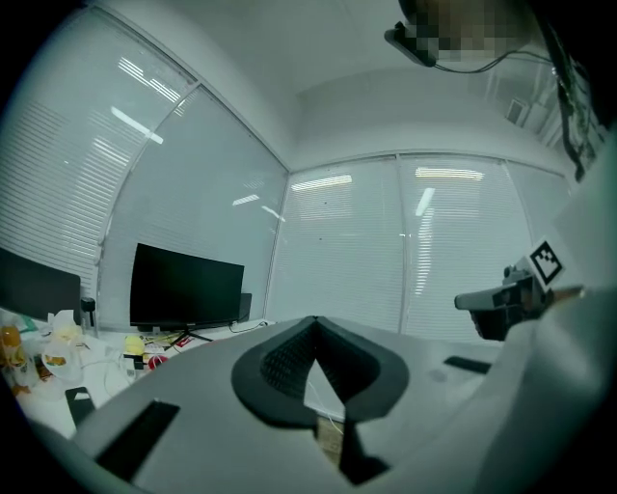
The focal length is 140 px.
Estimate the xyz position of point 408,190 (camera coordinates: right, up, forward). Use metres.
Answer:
(0.809, 0.463, 1.030)

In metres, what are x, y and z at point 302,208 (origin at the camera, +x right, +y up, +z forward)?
(-0.082, 0.376, 1.424)

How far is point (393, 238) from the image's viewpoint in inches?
39.52

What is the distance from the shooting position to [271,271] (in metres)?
1.391

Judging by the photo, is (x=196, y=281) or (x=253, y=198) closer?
(x=196, y=281)

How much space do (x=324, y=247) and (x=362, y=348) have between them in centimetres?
116.8

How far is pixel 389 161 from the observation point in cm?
115.2

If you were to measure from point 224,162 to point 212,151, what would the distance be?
11.6 cm

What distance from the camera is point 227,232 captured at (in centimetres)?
98.1

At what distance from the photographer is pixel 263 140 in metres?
1.201

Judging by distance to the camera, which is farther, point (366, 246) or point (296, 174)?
point (296, 174)

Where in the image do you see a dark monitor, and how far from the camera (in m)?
(186, 287), 0.592 m

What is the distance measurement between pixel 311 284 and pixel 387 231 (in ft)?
2.413

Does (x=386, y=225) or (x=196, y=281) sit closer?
(x=196, y=281)

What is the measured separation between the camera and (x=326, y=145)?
153.0 cm

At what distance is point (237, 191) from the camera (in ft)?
3.414

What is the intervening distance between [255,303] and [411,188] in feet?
5.486

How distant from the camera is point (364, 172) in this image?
1.232 meters
